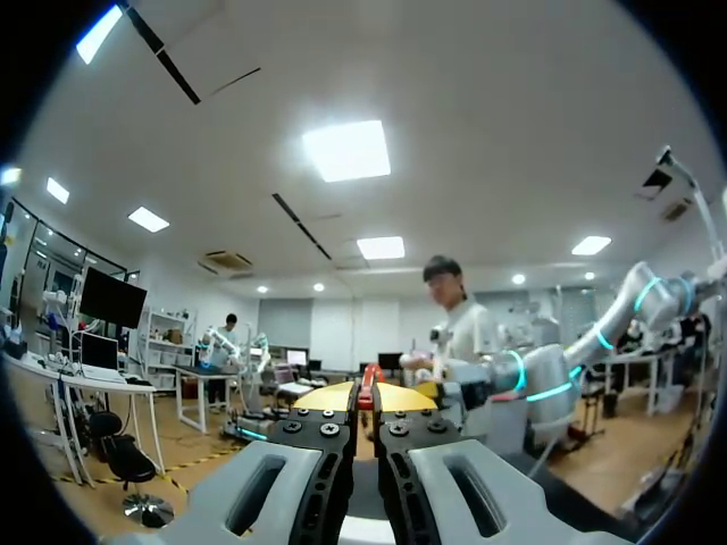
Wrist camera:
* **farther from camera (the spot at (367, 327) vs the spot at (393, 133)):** spot at (367, 327)
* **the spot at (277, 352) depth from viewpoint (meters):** 5.35
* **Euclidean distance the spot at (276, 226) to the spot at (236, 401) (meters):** 3.29
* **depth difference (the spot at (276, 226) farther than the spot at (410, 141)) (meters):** 1.19
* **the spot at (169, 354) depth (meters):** 3.10
